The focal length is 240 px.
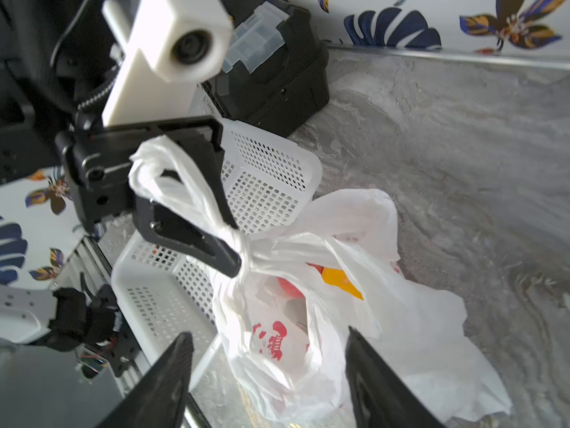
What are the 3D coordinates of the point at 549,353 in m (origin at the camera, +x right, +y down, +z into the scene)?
(0.282, 0.139, 0.278)

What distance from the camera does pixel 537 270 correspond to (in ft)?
1.003

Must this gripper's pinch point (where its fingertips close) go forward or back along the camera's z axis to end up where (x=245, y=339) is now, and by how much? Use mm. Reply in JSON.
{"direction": "forward", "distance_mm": 60}

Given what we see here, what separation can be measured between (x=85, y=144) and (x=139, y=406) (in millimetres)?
124

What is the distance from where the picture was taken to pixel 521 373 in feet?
0.916

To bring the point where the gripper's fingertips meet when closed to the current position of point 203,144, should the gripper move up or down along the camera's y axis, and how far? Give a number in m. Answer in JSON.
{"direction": "up", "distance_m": 0.091}

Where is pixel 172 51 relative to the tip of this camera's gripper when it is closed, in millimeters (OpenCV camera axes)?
(-45, -116, 6)

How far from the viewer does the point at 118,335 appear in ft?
1.506

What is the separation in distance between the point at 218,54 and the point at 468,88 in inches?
18.83

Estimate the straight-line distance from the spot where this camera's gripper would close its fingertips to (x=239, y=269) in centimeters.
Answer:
5.0

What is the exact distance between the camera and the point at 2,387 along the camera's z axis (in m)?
0.548

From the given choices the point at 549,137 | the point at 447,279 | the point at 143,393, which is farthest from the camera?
the point at 549,137

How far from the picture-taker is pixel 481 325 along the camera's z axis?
0.998 ft

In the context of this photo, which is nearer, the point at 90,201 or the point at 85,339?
the point at 90,201

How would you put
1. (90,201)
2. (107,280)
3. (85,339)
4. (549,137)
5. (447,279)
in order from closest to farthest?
(90,201)
(447,279)
(549,137)
(85,339)
(107,280)

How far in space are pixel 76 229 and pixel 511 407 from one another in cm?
91.3

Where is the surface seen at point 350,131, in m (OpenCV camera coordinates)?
(0.126, -0.151, 0.476)

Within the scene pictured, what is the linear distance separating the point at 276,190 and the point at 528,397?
0.406m

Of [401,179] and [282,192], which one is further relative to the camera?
[282,192]

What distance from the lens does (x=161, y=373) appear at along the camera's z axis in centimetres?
7.1

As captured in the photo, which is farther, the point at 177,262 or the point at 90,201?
the point at 177,262

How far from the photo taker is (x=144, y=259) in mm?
449

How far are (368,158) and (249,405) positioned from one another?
418mm

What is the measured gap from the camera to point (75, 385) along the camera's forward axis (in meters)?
0.474

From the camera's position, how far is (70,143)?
0.123 meters

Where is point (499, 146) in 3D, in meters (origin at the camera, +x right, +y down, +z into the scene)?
(0.315, -0.094, 0.372)

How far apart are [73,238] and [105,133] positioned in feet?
2.349
